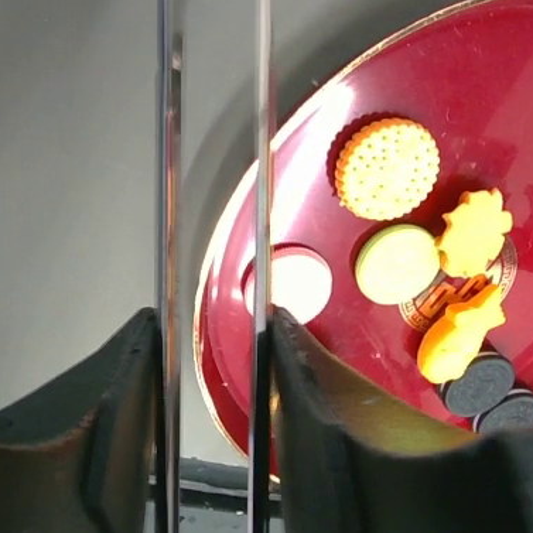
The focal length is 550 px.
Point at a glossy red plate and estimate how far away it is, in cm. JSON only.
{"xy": [530, 78], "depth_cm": 25.5}
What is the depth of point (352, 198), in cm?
25.4
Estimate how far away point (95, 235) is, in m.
0.255
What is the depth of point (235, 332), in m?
0.290
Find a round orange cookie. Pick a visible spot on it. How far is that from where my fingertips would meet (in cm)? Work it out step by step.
Where the fingertips would meet: pixel (212, 319), depth ≈ 14.9 cm
Round orange cookie: pixel (386, 173), depth ≈ 25.0 cm
Ahead = object depth - fingertip depth = 25.0 - 14.9 = 10.1 cm
Right of the fingertips ≈ 7.9 cm
Down from the fingertips ≈ -5.3 cm
Total distance = √(ahead² + right² + down²) = √(10.1² + 7.9² + (-5.3)²) = 13.9 cm
